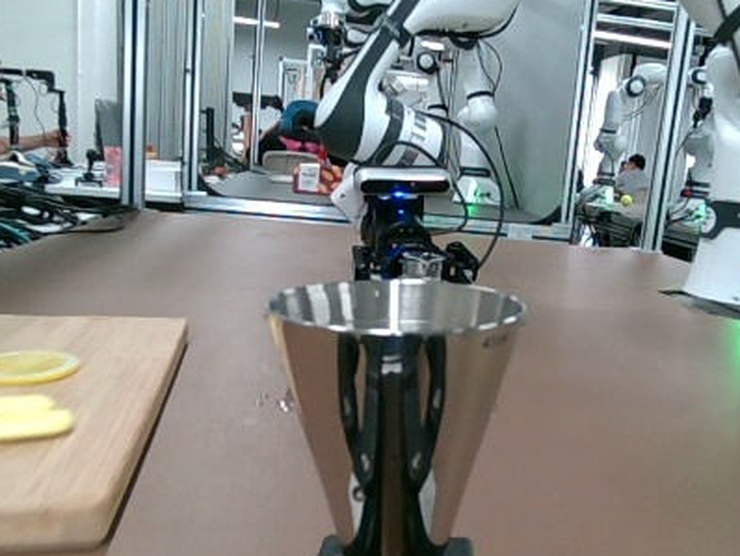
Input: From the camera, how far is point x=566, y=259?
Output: 141.5 cm
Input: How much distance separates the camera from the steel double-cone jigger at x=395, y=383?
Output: 11.1 cm
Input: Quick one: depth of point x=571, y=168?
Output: 225.7 cm
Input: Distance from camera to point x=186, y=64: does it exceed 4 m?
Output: No
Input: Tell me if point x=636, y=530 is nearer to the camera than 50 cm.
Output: Yes
